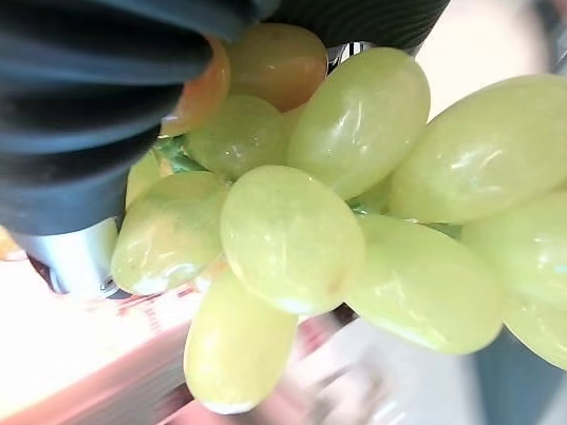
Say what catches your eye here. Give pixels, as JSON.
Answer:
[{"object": "grapes", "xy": [383, 219]}]

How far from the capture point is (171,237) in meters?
0.08

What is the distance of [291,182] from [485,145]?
39 millimetres

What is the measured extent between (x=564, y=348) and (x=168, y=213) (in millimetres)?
94

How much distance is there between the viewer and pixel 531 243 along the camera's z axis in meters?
0.07

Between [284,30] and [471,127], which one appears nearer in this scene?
[471,127]

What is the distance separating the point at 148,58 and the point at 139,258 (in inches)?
1.82

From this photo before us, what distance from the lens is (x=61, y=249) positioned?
0.07 meters

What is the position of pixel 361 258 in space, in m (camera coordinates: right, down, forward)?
(0.017, 0.010, 0.070)

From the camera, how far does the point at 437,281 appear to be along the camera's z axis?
70 millimetres

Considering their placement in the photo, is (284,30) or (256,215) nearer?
(256,215)

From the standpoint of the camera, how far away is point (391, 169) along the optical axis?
79 millimetres

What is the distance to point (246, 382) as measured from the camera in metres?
0.08

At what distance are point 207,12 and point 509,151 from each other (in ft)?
0.20

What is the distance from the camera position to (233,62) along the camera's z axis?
8.8 cm

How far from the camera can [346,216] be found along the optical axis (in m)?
0.07

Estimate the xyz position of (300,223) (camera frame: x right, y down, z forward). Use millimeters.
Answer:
(4, 2, 67)

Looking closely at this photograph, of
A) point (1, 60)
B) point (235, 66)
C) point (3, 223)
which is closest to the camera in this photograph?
point (1, 60)
